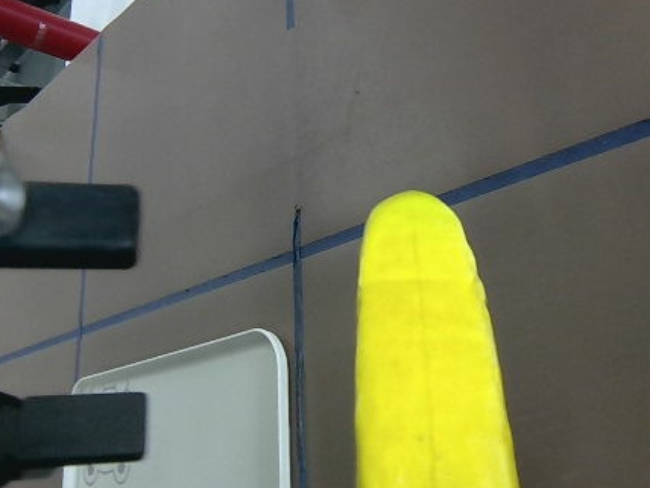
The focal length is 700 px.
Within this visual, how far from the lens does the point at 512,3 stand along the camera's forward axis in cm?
43.3

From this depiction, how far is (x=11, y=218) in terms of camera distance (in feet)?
0.748

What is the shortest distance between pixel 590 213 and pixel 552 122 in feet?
0.203

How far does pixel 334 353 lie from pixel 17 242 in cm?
30.7

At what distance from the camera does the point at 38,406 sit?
281mm

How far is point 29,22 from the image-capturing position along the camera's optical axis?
1146mm

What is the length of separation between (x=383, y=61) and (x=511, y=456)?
0.426 metres

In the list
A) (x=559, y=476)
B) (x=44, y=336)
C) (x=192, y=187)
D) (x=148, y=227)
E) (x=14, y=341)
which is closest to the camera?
(x=559, y=476)

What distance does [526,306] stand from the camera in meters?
0.392

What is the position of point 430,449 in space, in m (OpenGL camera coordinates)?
(0.019, -0.036, -0.124)

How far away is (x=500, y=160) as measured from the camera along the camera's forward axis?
42.2 cm

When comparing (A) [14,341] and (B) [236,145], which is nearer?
(B) [236,145]

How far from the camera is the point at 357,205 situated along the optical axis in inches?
20.25

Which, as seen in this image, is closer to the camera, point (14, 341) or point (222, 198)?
point (222, 198)

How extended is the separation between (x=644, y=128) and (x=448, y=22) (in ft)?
0.563

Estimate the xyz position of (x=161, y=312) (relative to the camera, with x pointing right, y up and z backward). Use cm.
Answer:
(-16.1, -6.7, -71.2)

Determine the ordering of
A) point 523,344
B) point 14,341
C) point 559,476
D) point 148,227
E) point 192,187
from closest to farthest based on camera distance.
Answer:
point 559,476, point 523,344, point 192,187, point 148,227, point 14,341

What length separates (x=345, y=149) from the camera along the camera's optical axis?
21.07 inches

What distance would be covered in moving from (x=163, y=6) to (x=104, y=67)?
154 millimetres

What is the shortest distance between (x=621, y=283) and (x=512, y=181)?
93 mm

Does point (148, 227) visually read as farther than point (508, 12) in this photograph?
Yes

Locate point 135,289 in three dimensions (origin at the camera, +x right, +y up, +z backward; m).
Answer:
(-0.198, -0.048, -0.760)

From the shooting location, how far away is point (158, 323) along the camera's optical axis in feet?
2.334
